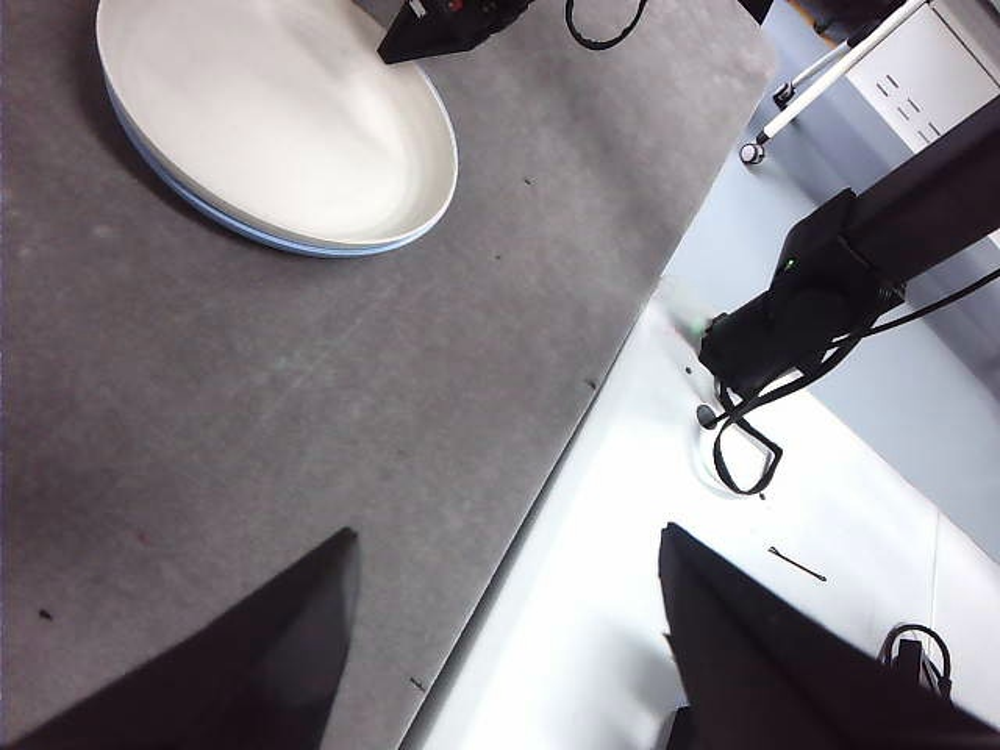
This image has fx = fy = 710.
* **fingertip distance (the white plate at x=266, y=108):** 377mm
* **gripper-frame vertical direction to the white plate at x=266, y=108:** up
